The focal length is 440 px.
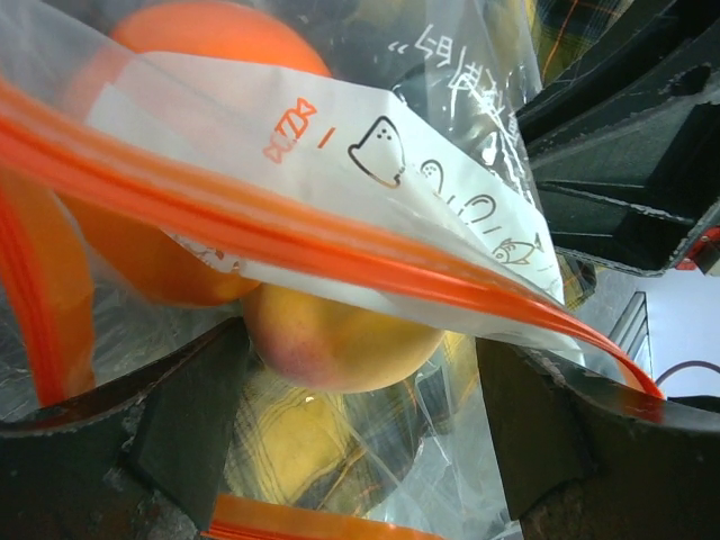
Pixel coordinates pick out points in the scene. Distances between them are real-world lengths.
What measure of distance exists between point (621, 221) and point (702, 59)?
55 mm

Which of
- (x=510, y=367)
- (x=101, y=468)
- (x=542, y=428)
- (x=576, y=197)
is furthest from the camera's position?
(x=576, y=197)

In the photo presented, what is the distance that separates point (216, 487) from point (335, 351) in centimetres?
4.8

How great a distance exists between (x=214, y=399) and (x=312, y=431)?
9.2 cm

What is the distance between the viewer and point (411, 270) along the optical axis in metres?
0.086

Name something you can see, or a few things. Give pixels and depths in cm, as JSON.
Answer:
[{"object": "yellow-peach fruit", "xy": [338, 338], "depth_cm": 12.5}, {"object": "orange fruit", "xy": [203, 34], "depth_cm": 9.9}]

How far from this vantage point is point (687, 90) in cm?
11.3

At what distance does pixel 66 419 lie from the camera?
0.231ft

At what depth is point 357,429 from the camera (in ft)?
0.704

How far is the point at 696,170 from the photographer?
135 mm

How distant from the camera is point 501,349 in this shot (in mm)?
121

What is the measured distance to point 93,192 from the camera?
0.078m

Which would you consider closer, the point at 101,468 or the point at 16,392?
the point at 101,468

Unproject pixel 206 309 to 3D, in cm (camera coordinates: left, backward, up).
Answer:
(6.1, -16.6, -1.5)

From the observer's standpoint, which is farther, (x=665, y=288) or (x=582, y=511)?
(x=665, y=288)

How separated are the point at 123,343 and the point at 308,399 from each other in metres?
0.082

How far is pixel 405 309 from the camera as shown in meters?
0.093

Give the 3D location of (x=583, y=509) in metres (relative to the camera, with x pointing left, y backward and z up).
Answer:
(-0.038, -0.076, -0.042)
